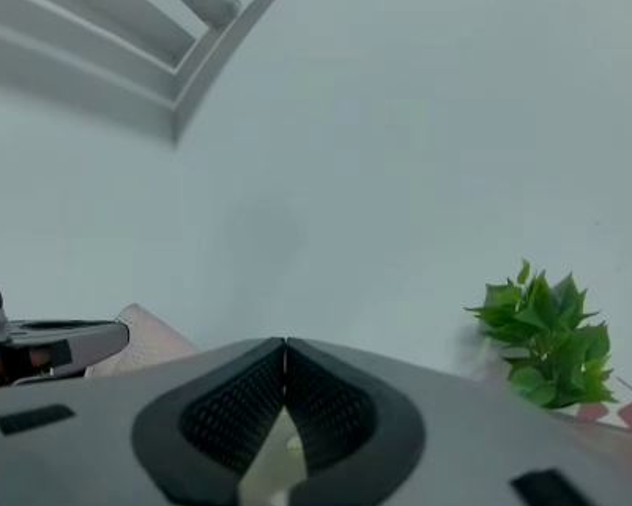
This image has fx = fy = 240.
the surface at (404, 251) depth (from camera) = 444mm.
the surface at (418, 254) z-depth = 436mm.
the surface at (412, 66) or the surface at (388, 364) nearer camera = The surface at (388, 364).
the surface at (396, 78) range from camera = 419mm.
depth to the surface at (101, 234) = 426mm.
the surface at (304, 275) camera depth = 513mm.
